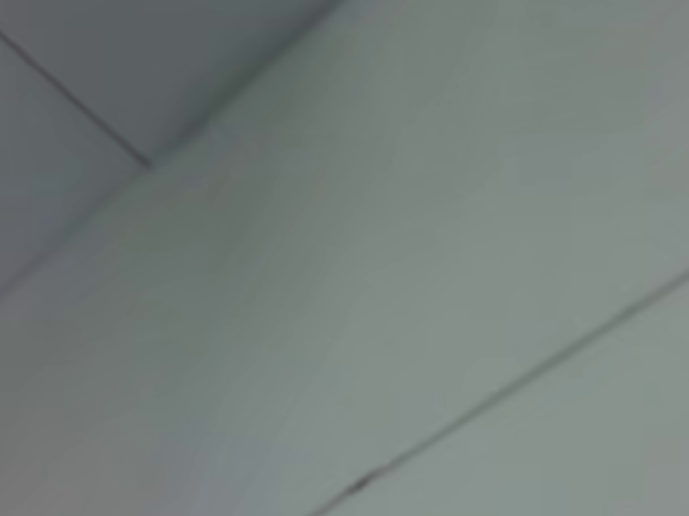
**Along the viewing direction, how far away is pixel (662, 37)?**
Approximately 541mm.

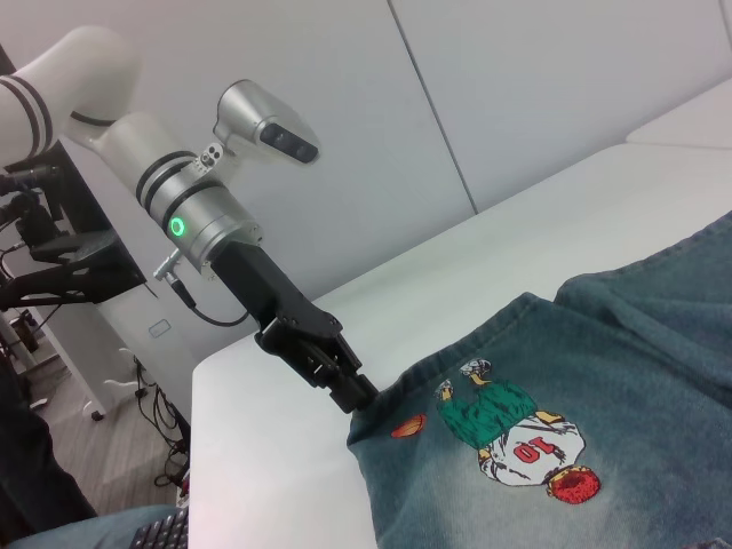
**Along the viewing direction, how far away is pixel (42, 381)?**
Approximately 3202mm.

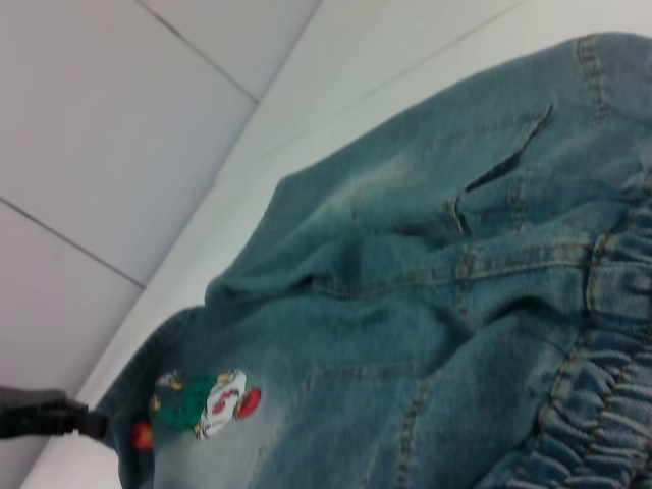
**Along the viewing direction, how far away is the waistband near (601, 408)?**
Approximately 211mm.

